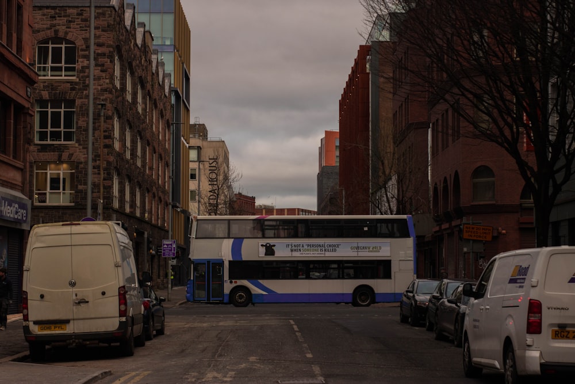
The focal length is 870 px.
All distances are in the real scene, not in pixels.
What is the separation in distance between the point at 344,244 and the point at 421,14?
67.4 ft

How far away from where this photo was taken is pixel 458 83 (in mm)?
20156

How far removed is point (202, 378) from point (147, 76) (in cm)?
5090

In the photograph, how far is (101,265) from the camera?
16.7 metres

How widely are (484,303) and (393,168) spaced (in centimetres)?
4668

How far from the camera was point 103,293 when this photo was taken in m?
16.6

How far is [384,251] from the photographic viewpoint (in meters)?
39.4

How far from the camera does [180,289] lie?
75250 mm

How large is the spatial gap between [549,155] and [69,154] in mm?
25642

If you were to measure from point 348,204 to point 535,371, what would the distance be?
6781 centimetres

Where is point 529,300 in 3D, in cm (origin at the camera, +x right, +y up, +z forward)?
(293, -132, 1052)

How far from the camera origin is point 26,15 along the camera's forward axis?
30.8m

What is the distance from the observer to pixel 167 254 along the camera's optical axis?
151 feet

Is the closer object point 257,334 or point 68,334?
point 68,334

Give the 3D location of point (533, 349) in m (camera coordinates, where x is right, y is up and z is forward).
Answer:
(2.94, -1.89, 10.41)

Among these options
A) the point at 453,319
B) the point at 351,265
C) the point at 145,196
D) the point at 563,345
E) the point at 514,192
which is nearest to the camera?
the point at 563,345

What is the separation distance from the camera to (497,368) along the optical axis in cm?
1162

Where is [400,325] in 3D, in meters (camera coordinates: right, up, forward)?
(3.56, -4.20, 27.36)

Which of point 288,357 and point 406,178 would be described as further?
point 406,178

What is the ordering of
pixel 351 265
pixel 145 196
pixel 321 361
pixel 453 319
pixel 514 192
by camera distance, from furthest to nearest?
pixel 145 196
pixel 514 192
pixel 351 265
pixel 453 319
pixel 321 361

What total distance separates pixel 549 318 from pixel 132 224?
46.8 m

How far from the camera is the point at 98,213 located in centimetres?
3064

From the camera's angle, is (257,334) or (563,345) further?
(257,334)
